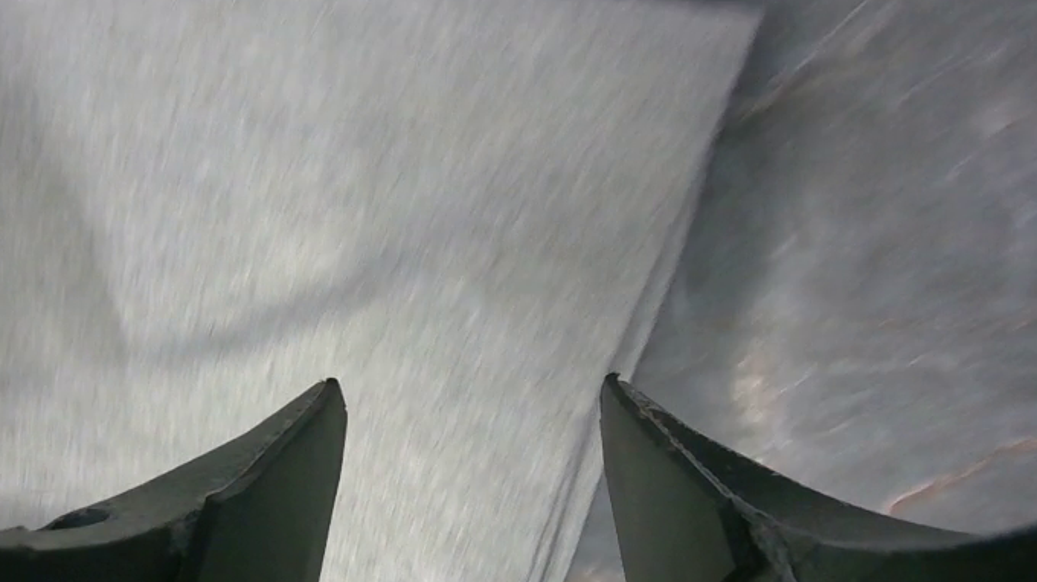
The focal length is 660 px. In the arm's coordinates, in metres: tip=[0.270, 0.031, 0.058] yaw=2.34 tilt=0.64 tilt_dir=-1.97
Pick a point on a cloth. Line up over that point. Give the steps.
Cloth: at (295, 166)
Going straight down, the gripper lands at: (522, 326)
Offset right in the image ≈ -0.071 m
Offset up in the image ≈ 0.046 m
Image right, in the arm's axes = (cos(yaw), sin(yaw)) = (cos(2.34), sin(2.34)) = (-0.696, 0.718)
Image up, in the arm's axes = (-sin(yaw), cos(yaw)) = (-0.718, -0.696)
Move = offset right · image right + offset up · image up = -0.071 · (-0.696, 0.718) + 0.046 · (-0.718, -0.696) = (0.016, -0.083) m
Goal = tip + move = (0.270, 0.031) + (0.016, -0.083) = (0.286, -0.052) m
Length of the move = √(0.016² + (-0.083)²) = 0.085 m
Already lined up (within 0.02 m)? 0.085 ≥ 0.02, so no
